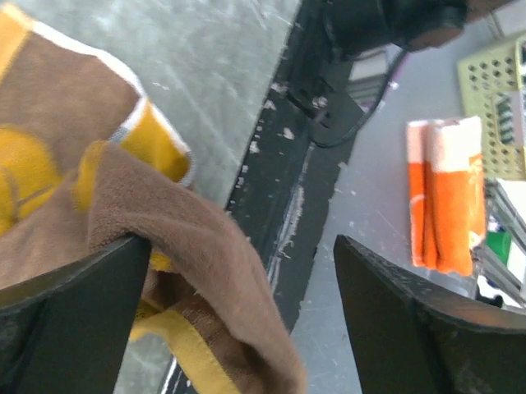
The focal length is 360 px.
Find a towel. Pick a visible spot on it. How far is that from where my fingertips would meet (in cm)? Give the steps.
Where the fingertips would meet: at (239, 240), depth ≈ 14.9 cm
Towel: at (445, 158), depth ≈ 42.7 cm
Ahead = object depth − fingertip depth = 42.7 − 14.9 = 27.8 cm
Right of the fingertips ≈ 23.8 cm
Down from the fingertips ≈ -6.7 cm
Total distance = √(ahead² + right² + down²) = √(27.8² + 23.8² + (-6.7)²) = 37.2 cm
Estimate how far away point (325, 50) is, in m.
0.336
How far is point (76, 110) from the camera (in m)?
0.208
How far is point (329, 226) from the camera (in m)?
0.364
